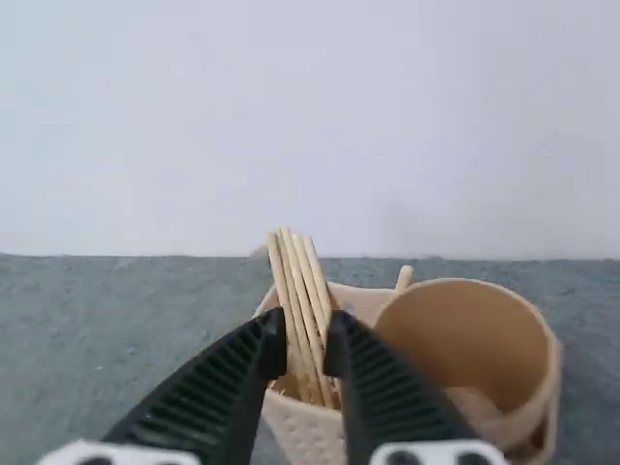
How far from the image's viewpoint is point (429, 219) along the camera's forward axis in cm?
45.3

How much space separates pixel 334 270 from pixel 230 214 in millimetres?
134

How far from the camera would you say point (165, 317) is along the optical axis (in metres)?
0.47

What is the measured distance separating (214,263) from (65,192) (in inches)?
7.47

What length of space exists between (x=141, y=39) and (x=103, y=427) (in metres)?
0.34

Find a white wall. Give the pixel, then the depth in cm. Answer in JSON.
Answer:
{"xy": [310, 116], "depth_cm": 39.7}

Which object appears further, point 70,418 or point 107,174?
point 107,174

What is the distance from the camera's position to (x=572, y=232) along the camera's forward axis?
0.43 m

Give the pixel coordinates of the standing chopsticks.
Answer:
(295,281)

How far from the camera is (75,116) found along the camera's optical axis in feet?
1.43

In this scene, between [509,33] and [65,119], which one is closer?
[509,33]

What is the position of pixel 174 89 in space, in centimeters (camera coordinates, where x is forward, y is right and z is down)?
(39.9, -13.2, -13.1)

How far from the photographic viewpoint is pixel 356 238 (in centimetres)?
48.9

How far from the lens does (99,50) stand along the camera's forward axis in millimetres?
383

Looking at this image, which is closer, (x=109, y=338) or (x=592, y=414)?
(x=592, y=414)

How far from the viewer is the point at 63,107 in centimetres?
43.0

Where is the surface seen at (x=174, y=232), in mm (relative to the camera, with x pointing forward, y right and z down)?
(529, -175, 0)

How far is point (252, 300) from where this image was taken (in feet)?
1.53

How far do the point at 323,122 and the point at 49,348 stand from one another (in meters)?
0.38
